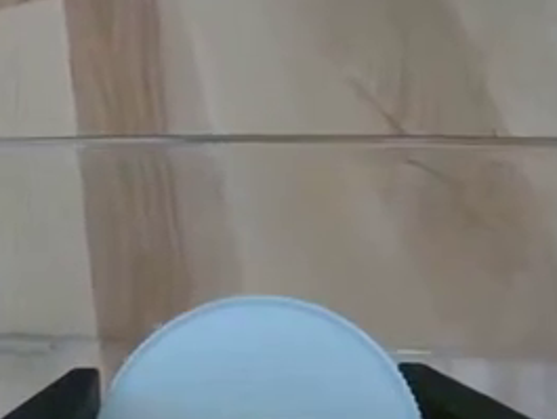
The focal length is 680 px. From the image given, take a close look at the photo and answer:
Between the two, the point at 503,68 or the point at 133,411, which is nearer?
the point at 133,411

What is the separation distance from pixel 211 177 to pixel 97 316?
5.8 centimetres

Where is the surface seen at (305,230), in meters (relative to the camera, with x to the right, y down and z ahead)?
(0.007, 0.007, 0.210)

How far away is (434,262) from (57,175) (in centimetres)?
12.1

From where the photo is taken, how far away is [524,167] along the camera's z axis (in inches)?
8.86

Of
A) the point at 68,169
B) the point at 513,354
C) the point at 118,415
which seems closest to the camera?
the point at 118,415

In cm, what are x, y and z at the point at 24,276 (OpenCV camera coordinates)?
(-7.9, 2.0, 19.9)

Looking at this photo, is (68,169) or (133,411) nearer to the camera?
(133,411)

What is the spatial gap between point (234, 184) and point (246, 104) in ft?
0.10

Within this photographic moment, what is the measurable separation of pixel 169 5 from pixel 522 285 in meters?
0.15

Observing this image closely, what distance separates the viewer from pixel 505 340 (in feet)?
0.64

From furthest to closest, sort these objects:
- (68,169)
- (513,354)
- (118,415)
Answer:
(68,169), (513,354), (118,415)

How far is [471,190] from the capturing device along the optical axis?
0.721 feet

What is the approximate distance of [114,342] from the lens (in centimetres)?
19.0

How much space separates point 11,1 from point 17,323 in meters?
0.13

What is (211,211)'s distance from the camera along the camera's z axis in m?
0.21

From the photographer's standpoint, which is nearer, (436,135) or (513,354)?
(513,354)

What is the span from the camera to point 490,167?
0.22 meters

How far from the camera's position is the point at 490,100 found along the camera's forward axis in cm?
23.8

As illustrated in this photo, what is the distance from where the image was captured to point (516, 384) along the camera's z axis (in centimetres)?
18.9

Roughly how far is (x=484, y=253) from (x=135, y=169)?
0.11 m

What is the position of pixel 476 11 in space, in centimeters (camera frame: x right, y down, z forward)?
(6.6, -6.8, 25.7)

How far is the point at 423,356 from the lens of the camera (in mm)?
192
